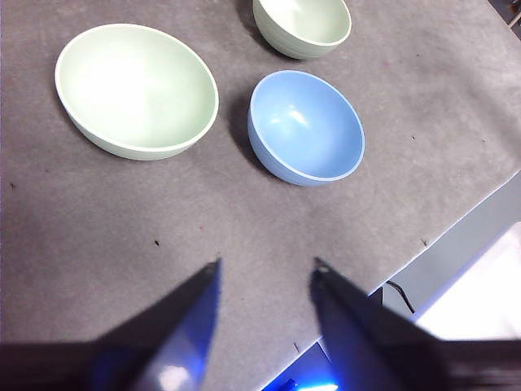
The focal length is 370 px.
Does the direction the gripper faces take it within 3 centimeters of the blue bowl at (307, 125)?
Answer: no
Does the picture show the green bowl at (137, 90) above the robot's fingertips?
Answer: Yes.
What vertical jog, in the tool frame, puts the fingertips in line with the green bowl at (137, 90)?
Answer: You'd move 3.9 centimeters up.
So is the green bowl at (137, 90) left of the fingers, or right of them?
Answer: Hmm, left.
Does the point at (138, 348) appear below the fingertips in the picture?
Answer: Yes.
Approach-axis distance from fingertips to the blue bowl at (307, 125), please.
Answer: Approx. 34.7 centimeters.
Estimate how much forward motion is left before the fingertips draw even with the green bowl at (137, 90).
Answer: Around 29.1 centimeters to go.
